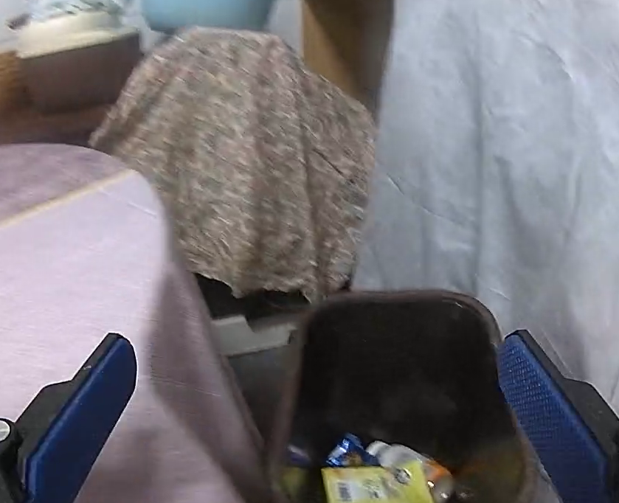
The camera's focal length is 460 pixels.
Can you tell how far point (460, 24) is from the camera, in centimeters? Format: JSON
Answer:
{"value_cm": 48.8}
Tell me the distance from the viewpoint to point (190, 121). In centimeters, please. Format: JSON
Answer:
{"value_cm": 82.3}
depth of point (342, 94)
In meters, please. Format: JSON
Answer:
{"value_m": 0.949}
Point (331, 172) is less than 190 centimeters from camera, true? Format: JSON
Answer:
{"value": true}
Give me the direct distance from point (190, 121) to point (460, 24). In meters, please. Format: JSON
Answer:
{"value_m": 0.535}
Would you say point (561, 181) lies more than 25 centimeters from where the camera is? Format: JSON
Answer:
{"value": true}
